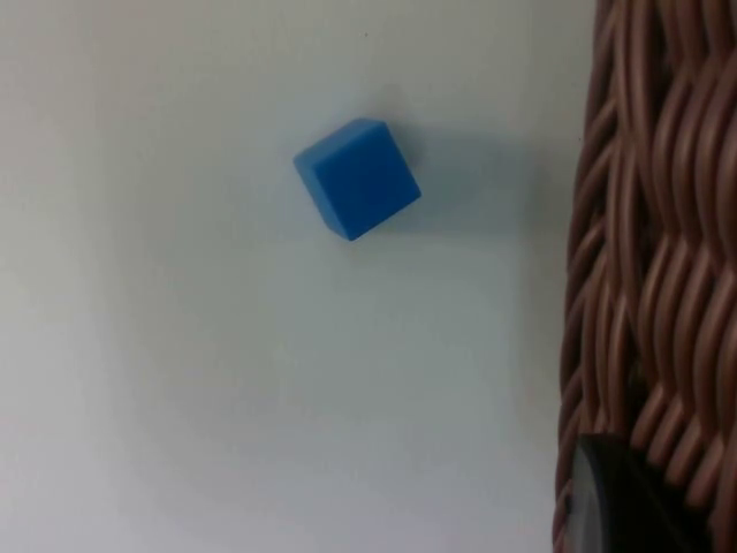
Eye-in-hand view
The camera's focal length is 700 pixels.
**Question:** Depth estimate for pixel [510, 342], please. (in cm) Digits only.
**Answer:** 30

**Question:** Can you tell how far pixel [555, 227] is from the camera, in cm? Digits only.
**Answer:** 30

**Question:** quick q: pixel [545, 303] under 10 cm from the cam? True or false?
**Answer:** false

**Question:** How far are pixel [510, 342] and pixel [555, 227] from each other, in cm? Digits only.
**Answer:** 5

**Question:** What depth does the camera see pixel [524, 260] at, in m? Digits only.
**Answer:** 0.29

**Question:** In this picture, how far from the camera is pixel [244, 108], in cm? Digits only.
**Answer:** 25

